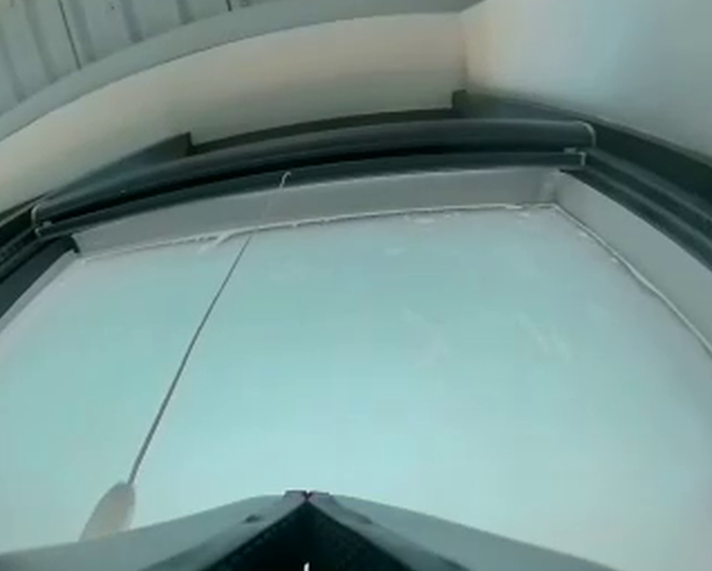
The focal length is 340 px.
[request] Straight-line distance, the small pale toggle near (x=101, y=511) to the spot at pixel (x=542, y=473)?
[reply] Best guess: 24.7 cm.
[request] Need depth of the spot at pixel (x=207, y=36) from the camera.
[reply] Around 96.4 cm.
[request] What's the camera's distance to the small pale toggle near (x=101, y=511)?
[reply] 13.4 cm or so.
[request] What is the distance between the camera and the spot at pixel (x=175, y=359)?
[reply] Depth: 24.5 cm.
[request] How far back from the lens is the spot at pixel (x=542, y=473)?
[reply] 15.1 cm or so.
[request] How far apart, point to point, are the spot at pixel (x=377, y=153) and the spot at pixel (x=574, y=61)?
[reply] About 40.0 cm, straight-line.
